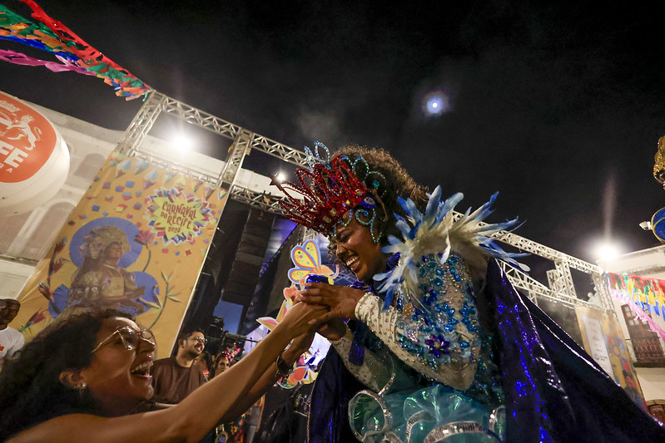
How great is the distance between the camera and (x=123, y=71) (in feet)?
17.0

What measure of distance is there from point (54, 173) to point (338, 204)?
5173 millimetres

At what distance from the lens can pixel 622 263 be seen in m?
15.2

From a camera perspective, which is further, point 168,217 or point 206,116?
point 206,116

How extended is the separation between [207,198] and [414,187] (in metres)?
4.69

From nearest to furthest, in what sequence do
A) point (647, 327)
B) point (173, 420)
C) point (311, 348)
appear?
1. point (173, 420)
2. point (311, 348)
3. point (647, 327)

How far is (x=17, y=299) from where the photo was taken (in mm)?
4219

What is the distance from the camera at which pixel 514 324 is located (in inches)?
53.1

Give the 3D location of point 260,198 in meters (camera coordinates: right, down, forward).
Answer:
(-1.54, -0.50, 6.75)

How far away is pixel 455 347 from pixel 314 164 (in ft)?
4.98

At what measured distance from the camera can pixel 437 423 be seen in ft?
3.97

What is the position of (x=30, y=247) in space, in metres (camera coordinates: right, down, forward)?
(-5.51, 0.47, 5.71)

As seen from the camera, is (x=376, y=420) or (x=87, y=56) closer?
(x=376, y=420)

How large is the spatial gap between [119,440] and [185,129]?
6.60 metres

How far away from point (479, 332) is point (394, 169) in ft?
4.10

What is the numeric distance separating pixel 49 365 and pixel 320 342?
451cm

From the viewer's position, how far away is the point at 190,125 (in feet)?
22.1

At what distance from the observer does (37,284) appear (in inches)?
171

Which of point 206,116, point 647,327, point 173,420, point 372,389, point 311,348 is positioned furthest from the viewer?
point 647,327

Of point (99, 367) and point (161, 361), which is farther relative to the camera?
point (161, 361)

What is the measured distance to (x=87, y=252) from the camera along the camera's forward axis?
15.5ft

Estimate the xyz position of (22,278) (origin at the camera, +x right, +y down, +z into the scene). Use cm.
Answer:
(-519, 95, 525)

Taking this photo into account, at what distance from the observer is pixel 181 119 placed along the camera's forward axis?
248 inches
